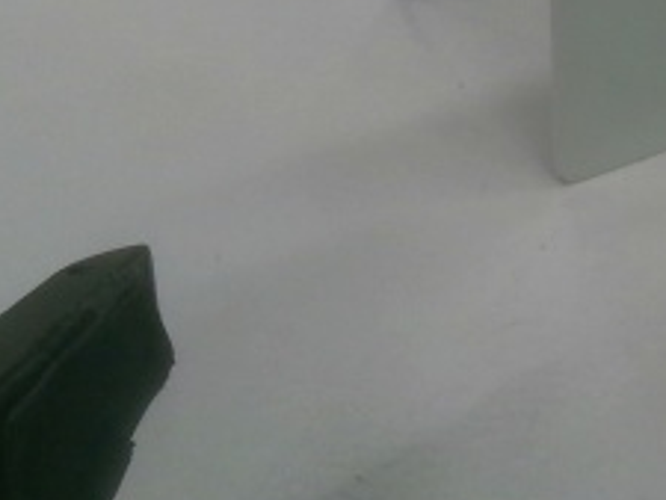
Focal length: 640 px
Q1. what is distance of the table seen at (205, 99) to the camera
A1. 24.8 cm, roughly.

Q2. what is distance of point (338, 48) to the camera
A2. 27.1 cm, roughly.

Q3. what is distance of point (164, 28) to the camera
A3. 28.4 cm, roughly.

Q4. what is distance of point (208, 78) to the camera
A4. 25.8 cm, roughly.

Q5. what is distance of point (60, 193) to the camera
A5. 21.4 cm, roughly.

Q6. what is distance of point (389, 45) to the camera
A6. 27.2 cm, roughly.

